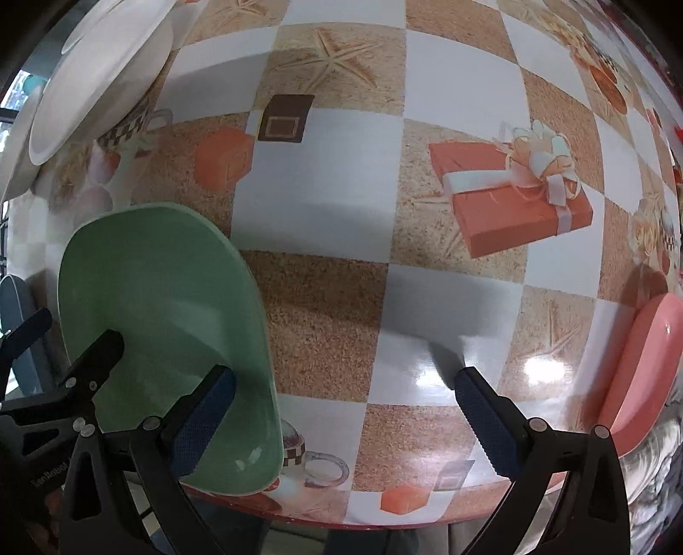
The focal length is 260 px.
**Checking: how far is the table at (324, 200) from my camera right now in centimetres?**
Approximately 9.8 centimeters.

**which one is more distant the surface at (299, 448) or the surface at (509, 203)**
The surface at (299, 448) is further away.

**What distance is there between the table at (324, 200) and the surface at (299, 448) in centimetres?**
I get 11.9 centimeters.

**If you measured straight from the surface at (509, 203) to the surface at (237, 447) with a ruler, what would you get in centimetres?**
About 17.1 centimeters, straight-line.

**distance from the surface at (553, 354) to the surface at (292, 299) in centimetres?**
Roughly 13.8 centimeters in a straight line.

